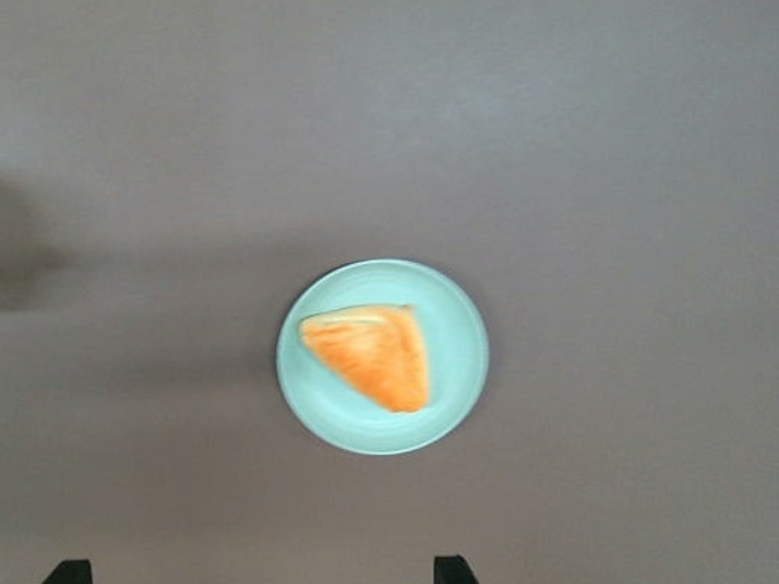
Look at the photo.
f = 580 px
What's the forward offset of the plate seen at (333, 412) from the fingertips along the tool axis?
Still 17.0 in.
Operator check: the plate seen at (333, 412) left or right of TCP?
Right, no doubt.
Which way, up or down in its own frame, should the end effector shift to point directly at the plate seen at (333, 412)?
Go down.
